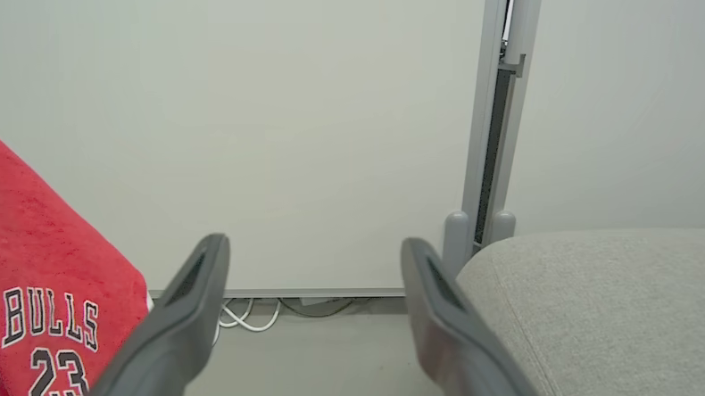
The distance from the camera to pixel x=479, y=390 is 6.6 cm.
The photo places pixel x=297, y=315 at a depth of 89.0 cm.
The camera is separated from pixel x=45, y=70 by 66.1 cm.
